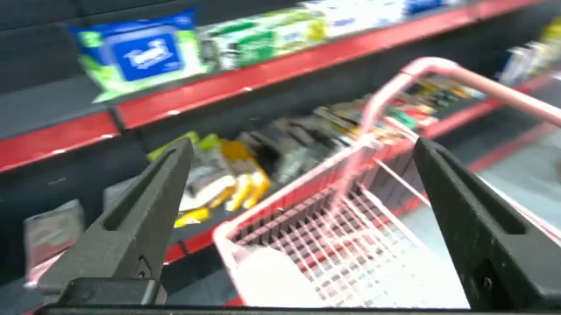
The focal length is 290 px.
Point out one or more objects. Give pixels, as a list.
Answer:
- pink wire cart [351, 227]

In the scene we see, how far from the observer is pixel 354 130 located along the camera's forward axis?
970 millimetres

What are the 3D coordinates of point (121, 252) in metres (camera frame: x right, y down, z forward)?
(-0.041, 0.025, 0.076)

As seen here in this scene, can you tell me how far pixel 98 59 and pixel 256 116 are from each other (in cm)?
58.5

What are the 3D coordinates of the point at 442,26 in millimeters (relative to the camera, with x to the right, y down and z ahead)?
(408, -327, 721)

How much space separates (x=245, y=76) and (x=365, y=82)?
2.380 feet

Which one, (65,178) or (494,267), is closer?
(494,267)

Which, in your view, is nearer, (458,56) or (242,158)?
(242,158)

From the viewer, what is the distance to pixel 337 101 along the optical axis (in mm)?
1107

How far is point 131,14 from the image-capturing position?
66.3 cm

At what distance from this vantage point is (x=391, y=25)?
64.5 centimetres

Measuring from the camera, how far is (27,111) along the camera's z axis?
46.3 cm

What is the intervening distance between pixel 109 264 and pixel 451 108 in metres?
1.230

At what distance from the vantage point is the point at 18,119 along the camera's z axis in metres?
0.449

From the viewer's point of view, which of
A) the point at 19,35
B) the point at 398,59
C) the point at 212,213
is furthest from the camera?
the point at 398,59

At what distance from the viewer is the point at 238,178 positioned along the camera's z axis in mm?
812

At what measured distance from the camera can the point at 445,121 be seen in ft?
3.433

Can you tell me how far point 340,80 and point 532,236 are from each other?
1.034 m
